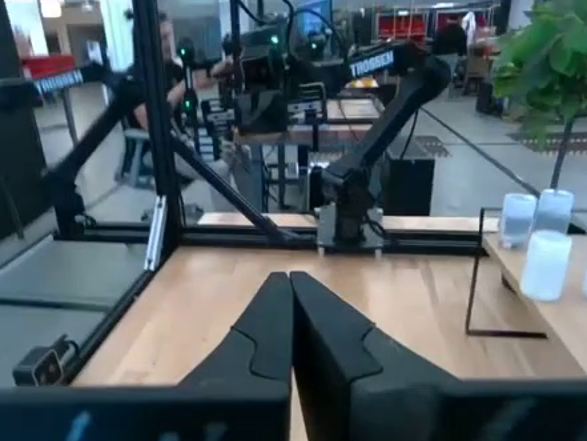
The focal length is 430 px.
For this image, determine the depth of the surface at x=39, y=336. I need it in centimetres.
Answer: 209.0
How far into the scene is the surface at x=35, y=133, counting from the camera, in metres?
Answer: 3.482
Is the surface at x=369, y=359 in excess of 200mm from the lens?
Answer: No
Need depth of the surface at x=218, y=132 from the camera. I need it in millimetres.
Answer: 656
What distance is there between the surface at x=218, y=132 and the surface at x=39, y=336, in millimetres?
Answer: 1999
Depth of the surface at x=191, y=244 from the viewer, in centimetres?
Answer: 90.9
